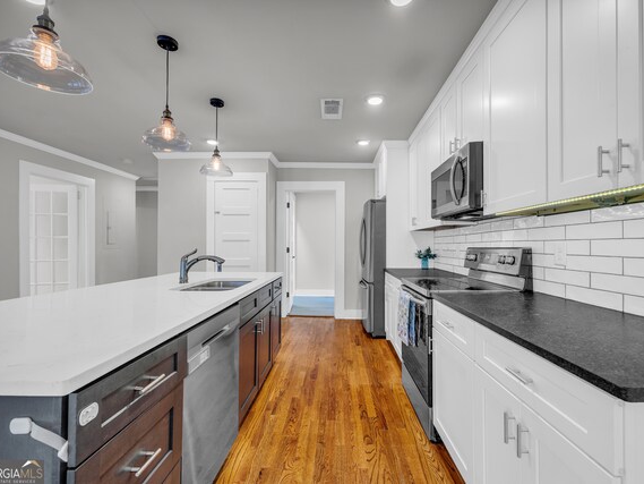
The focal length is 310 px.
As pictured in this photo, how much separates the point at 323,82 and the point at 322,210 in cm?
449

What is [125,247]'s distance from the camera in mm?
6003

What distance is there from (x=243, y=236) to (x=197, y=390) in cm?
343

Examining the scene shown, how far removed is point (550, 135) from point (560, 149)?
0.09m

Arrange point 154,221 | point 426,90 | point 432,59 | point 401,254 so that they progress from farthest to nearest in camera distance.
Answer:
point 154,221, point 401,254, point 426,90, point 432,59

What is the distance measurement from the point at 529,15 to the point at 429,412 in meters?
2.10

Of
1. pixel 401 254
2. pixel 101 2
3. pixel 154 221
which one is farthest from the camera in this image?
pixel 154 221

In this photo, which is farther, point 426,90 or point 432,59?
point 426,90

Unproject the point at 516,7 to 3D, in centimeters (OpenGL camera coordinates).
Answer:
(93, 112, -146)

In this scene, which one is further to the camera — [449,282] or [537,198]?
[449,282]

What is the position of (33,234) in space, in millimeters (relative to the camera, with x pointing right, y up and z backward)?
(-4072, 111, -4604)

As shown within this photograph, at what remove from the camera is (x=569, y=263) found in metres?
1.47

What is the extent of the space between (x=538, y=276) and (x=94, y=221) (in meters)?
6.05

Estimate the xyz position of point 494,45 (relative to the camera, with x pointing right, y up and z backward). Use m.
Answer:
(0.95, 1.08, -1.69)

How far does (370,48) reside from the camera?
206 cm

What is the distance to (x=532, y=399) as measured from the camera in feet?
2.98

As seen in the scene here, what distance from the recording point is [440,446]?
181 cm

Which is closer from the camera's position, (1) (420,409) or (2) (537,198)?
(2) (537,198)

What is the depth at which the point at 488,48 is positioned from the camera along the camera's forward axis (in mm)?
1750

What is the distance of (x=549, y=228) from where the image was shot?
1635mm

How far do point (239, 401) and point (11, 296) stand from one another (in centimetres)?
380

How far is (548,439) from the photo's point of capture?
0.84m

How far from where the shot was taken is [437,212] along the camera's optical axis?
2371 millimetres
